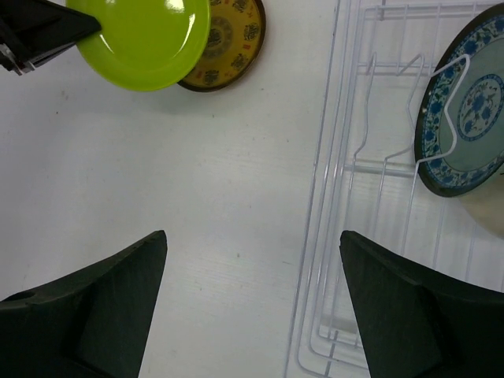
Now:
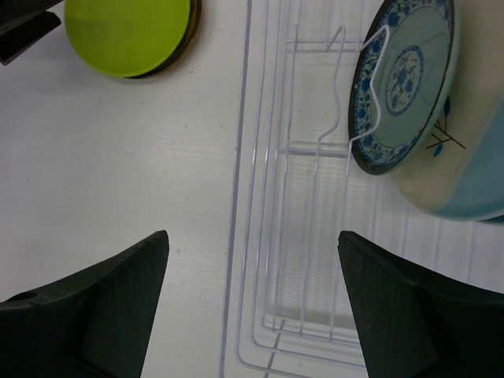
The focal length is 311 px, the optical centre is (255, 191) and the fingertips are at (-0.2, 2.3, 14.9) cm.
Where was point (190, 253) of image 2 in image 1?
[249, 259]
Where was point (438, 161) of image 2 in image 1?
out of view
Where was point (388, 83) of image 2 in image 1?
[461, 109]
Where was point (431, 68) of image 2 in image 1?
out of view
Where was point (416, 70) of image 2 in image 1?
[495, 98]
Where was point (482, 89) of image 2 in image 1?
out of view
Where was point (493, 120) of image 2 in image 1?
out of view
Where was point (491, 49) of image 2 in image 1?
out of view
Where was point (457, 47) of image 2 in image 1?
out of view
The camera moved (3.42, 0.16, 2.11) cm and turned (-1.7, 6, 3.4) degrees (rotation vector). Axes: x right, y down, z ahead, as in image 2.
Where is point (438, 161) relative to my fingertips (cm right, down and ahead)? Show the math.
Same point in image 1: out of view, so can't triangulate
Depth by eye ~ 22.5 cm
Right of the camera ~ 13.4 cm
Down from the camera ~ -2.1 cm
Offset = (right, down, depth) - fingertips = (13.4, -2.1, 22.5) - (-0.2, 2.3, 14.9) = (13.6, -4.4, 7.6) cm
If I closed now, would that point be between the fingertips? no
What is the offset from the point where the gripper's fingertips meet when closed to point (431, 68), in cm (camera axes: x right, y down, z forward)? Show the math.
Same point in image 1: out of view, so can't triangulate
Depth by eye ~ 20.6 cm
Right of the camera ~ 11.8 cm
Down from the camera ~ -8.2 cm
Offset = (right, down, depth) - fingertips = (11.8, -8.2, 20.6) - (-0.2, 2.3, 14.9) = (12.0, -10.5, 5.7) cm
If I closed now, would that point be between the fingertips? no
